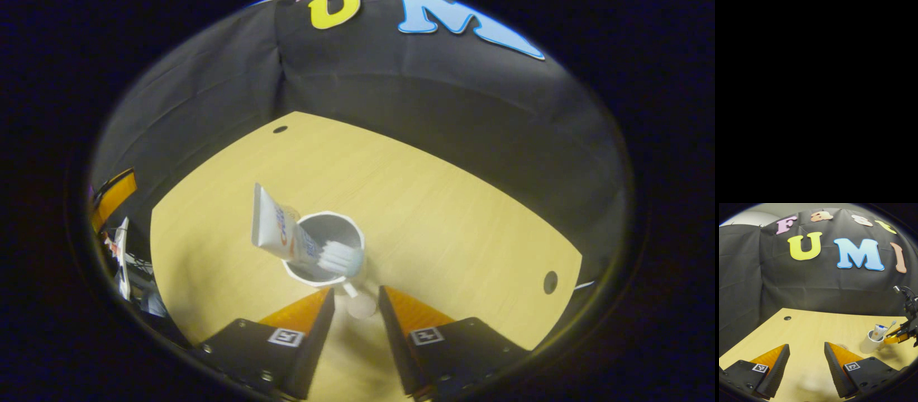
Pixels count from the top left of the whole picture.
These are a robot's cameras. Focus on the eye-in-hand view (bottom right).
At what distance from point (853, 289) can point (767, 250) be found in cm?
105.0

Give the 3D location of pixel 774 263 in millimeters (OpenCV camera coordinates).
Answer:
(-453, -478, 760)

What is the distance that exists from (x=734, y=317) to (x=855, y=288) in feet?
3.974

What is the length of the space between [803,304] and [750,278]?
27.93 inches

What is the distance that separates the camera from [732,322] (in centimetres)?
54.9

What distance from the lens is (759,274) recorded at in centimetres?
83.2

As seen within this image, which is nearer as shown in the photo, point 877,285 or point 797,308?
point 877,285

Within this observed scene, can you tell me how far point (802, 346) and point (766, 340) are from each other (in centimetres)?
22.0

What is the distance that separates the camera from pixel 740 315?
647mm

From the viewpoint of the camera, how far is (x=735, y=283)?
1.856 ft

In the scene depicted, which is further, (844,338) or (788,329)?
(788,329)

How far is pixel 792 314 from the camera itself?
0.713m

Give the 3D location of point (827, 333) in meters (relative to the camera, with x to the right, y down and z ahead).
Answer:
(0.061, 0.210, 0.504)

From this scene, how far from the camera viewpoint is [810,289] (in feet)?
2.556

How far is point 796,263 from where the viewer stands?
719 millimetres

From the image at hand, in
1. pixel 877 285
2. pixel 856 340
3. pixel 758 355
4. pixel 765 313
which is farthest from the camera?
pixel 765 313

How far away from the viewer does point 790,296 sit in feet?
2.783
